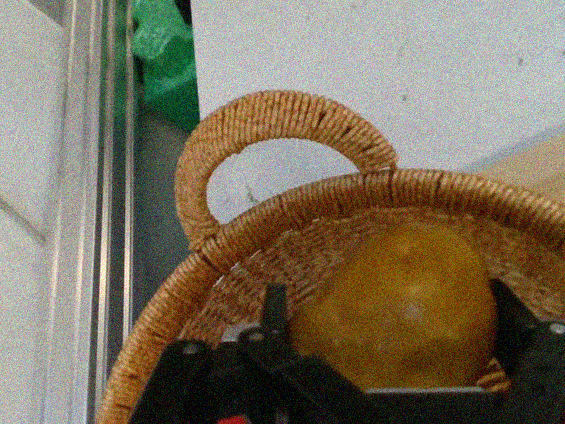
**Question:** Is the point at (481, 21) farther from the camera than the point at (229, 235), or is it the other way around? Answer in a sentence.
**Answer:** The point at (481, 21) is the farther one.

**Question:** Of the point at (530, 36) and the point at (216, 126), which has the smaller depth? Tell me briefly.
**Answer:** The point at (216, 126), I think.

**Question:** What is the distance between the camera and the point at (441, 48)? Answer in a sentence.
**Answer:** It's about 34.5 cm away.

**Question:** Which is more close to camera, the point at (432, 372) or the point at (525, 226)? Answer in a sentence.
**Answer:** Pretty sure it's the point at (432, 372).

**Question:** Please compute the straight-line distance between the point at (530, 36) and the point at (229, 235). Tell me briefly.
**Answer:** About 21.5 cm.

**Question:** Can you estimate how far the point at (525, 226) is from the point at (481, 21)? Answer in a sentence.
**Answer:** I get 18.4 cm.

